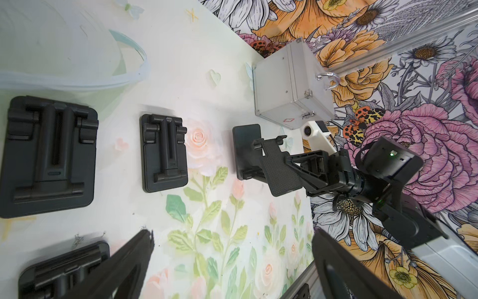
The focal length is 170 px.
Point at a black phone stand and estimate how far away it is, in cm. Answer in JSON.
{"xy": [163, 131], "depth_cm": 26.5}
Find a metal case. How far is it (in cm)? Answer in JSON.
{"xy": [292, 96], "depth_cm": 43.1}
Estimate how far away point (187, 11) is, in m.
0.37
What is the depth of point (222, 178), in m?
0.37
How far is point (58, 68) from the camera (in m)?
0.20
